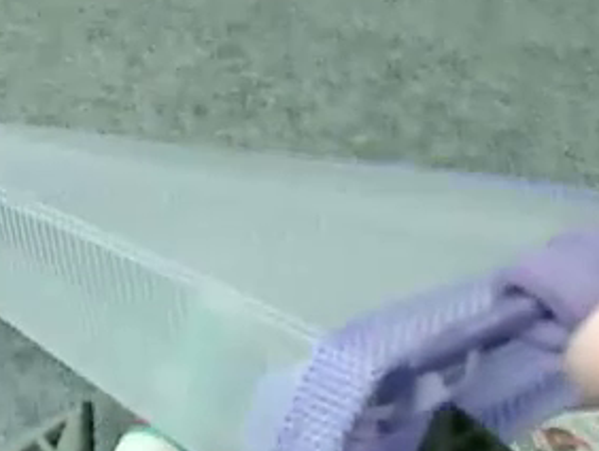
Prompt: From where this photo was taken, how far away is the surface at column 287, row 67? Tell me briefly.
Response: Around 41.8 centimeters.

Prompt: How far is the surface at column 287, row 67 to the surface at column 466, row 132? Answer in a sentence.
Response: I get 7.9 centimeters.

Prompt: please estimate depth for the surface at column 580, row 435
Answer in a sentence.
Response: The depth is 27.7 centimeters.

Prompt: Which has the lower depth value, the surface at column 574, row 437 or the surface at column 156, row 107? Reply in plain English.
Response: The surface at column 574, row 437, by the look of it.

Prompt: Estimate how far from the lens the surface at column 466, row 132 is. Tell me briefly.
Response: 40.5 centimeters, roughly.

Prompt: Is the surface at column 336, row 71 located more distant from the camera compared to the surface at column 551, row 1? Reply YES or NO.
Response: NO

